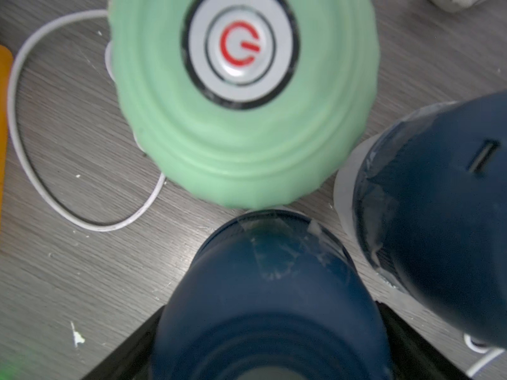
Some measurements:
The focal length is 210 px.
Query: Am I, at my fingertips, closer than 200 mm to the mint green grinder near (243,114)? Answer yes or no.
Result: Yes
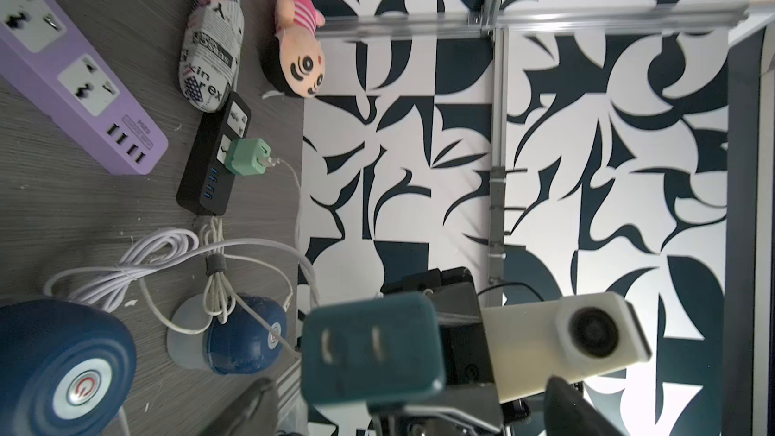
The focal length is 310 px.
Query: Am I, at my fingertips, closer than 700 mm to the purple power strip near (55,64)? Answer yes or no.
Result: Yes
